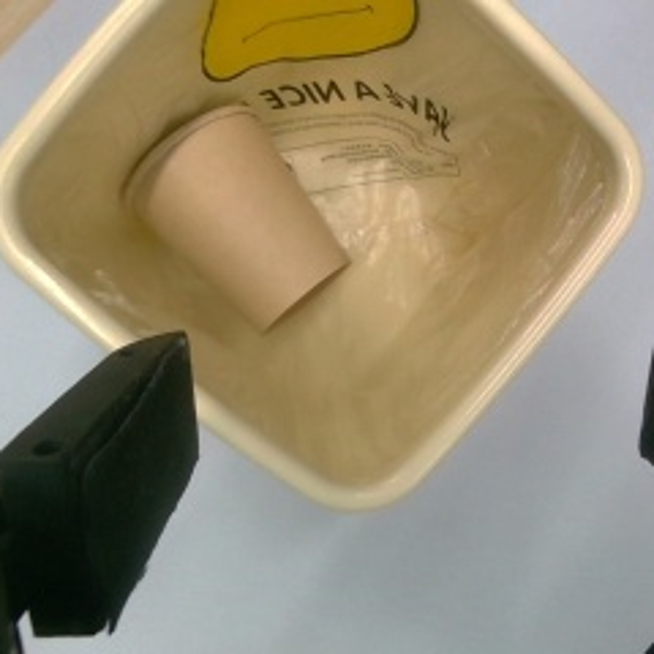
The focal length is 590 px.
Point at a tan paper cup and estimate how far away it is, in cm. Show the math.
Pixel: (216, 194)
Endpoints: (172, 137), (302, 295)
Size in pixels = sqrt((302 - 172)**2 + (295 - 137)**2) = 205 px
Real size ~ 8.4 cm
Depth = focal length * real size / size in pixels = 590 * 8.4 / 205 = 24.2 cm
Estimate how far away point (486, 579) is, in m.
0.344
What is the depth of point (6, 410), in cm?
30.0
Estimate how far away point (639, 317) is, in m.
0.349
